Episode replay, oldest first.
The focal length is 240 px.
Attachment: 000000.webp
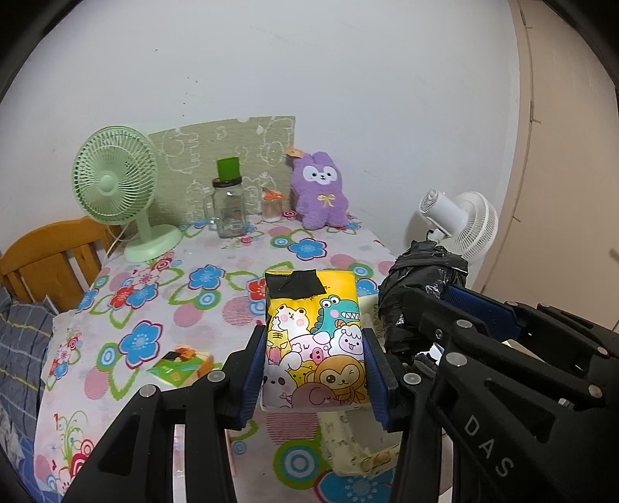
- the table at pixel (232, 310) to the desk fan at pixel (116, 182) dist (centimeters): 34
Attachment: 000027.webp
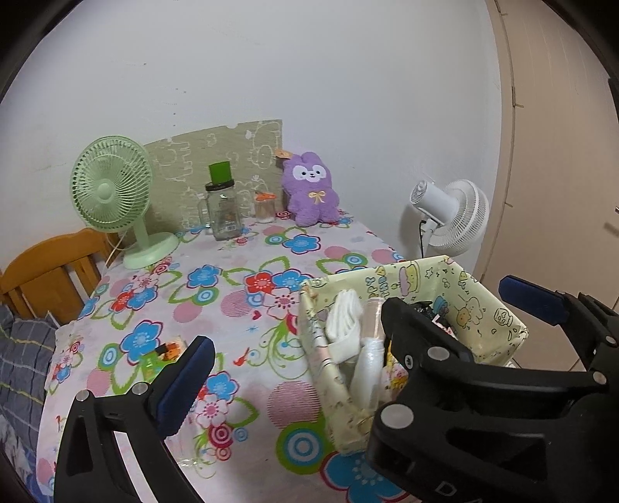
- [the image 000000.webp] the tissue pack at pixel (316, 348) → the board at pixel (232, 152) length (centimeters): 61
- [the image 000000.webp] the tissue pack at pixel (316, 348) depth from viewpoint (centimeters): 10
